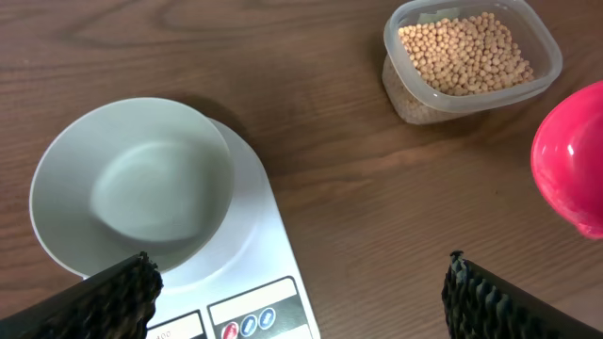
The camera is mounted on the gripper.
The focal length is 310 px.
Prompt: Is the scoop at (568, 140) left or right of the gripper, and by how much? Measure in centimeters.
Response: 12.4 cm to the right.

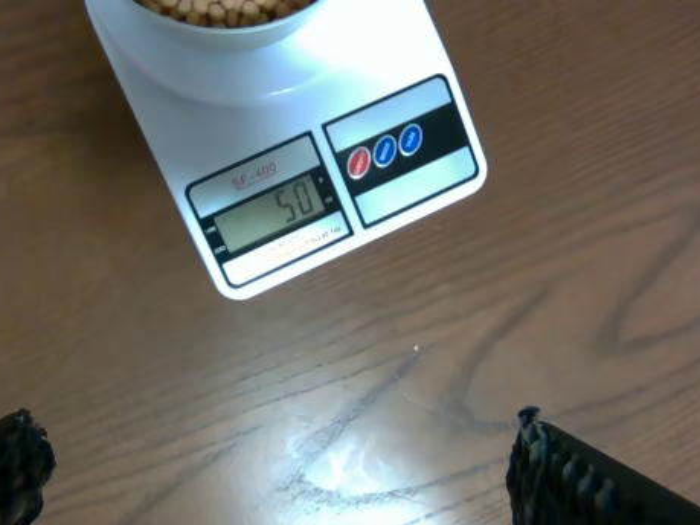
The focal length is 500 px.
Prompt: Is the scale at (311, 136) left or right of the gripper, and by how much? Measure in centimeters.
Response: 1.4 cm to the right.

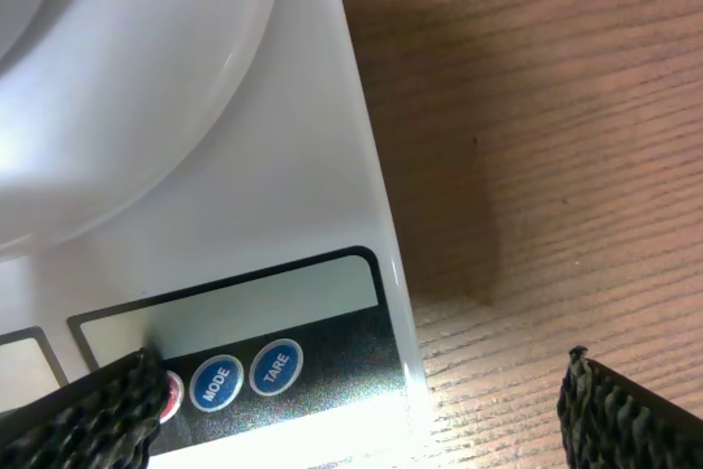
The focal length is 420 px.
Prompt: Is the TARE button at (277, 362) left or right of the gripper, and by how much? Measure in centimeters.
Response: 2.0 cm to the left.

